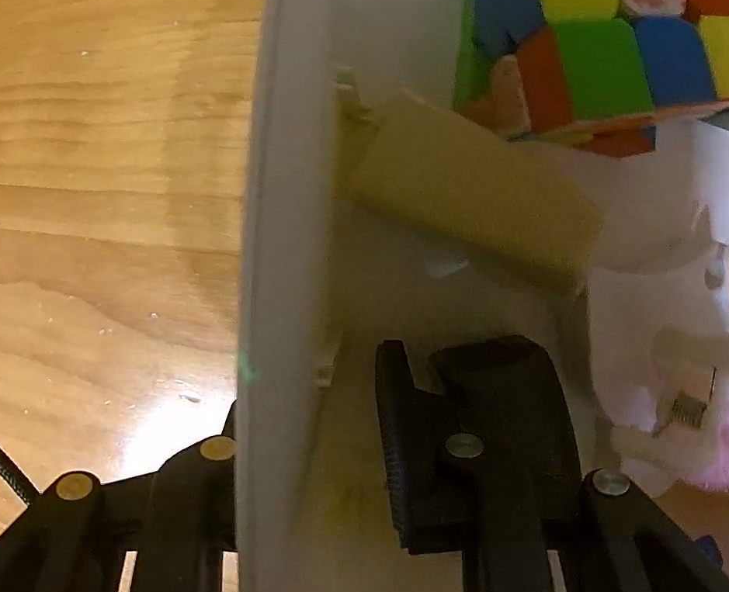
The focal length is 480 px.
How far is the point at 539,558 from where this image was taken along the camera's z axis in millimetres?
58

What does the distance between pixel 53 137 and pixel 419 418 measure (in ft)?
0.499

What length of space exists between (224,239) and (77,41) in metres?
0.094

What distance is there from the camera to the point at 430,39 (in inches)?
4.78

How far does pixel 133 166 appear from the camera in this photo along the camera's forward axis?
0.462 ft

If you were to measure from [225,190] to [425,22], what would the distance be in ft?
0.265

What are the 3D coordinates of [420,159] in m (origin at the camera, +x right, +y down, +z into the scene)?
(0.013, -0.031, 0.106)

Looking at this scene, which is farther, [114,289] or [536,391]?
[114,289]

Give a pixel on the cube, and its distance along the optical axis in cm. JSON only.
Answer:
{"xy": [594, 9], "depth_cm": 7.1}

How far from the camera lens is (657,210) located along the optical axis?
0.401 feet

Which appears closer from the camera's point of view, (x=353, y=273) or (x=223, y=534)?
(x=223, y=534)

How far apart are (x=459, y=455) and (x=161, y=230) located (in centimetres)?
11.7

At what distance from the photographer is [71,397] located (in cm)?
15.5

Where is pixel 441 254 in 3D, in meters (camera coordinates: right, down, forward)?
(0.020, -0.010, 0.120)

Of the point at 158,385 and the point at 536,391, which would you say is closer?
the point at 536,391

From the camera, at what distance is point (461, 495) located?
0.252 ft

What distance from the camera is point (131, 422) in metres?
0.157

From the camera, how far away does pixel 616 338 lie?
0.118 m
